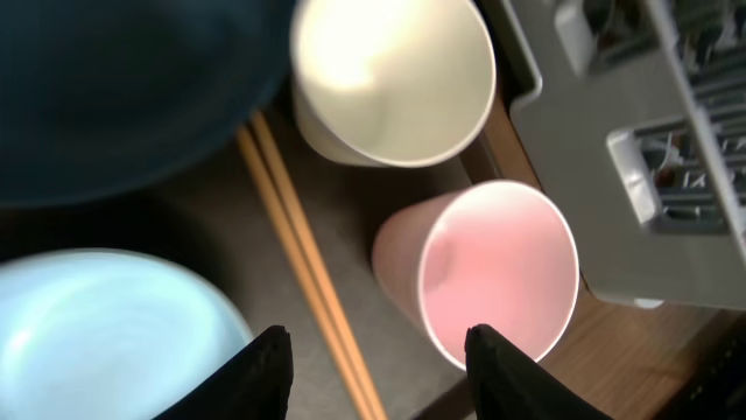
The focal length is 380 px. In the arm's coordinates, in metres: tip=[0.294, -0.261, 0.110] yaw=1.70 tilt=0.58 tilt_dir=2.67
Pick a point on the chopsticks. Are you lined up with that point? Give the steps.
Chopsticks: pixel (305, 267)
Spot straight below the gripper: (300, 277)
Error right in the image: about 0.004 m
Error up in the image: about 0.005 m
Image right, in the arm's axes = (cos(yaw), sin(yaw)) = (cos(1.70), sin(1.70)) = (-0.129, 0.992)
Image up, in the arm's axes = (-sin(yaw), cos(yaw)) = (-0.992, -0.129)
Move = error right * image right + error up * image up = 0.004 * (-0.129, 0.992) + 0.005 * (-0.992, -0.129) = (-0.005, 0.003) m
Goal = tip + move = (0.294, -0.261) + (-0.005, 0.003) = (0.289, -0.258) m
Distance to move = sqrt((-0.005)^2 + 0.003^2) = 0.006 m
Lined up (within 0.02 m)? 0.006 < 0.02, so yes
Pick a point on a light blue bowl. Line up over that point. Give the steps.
Light blue bowl: pixel (105, 338)
Spot straight below the gripper: (300, 277)
Error right in the image: about -0.088 m
Error up in the image: about -0.025 m
Image right, in the arm's axes = (cos(yaw), sin(yaw)) = (cos(1.70), sin(1.70)) = (-0.129, 0.992)
Image up, in the arm's axes = (-sin(yaw), cos(yaw)) = (-0.992, -0.129)
Move = error right * image right + error up * image up = -0.088 * (-0.129, 0.992) + (-0.025) * (-0.992, -0.129) = (0.036, -0.084) m
Goal = tip + move = (0.294, -0.261) + (0.036, -0.084) = (0.330, -0.345) m
Distance to move = sqrt(0.036^2 + (-0.084)^2) = 0.091 m
Already lined up (within 0.02 m)? 0.091 >= 0.02, so no
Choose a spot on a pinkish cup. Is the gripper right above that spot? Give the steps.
Pinkish cup: pixel (495, 271)
Spot straight below the gripper: (300, 277)
Error right in the image: about 0.090 m
Error up in the image: about 0.005 m
Image right, in the arm's axes = (cos(yaw), sin(yaw)) = (cos(1.70), sin(1.70)) = (-0.129, 0.992)
Image up, in the arm's axes = (-sin(yaw), cos(yaw)) = (-0.992, -0.129)
Move = error right * image right + error up * image up = 0.090 * (-0.129, 0.992) + 0.005 * (-0.992, -0.129) = (-0.017, 0.089) m
Goal = tip + move = (0.294, -0.261) + (-0.017, 0.089) = (0.277, -0.172) m
Distance to move = sqrt((-0.017)^2 + 0.089^2) = 0.091 m
Lined up (within 0.02 m)? 0.091 >= 0.02, so no
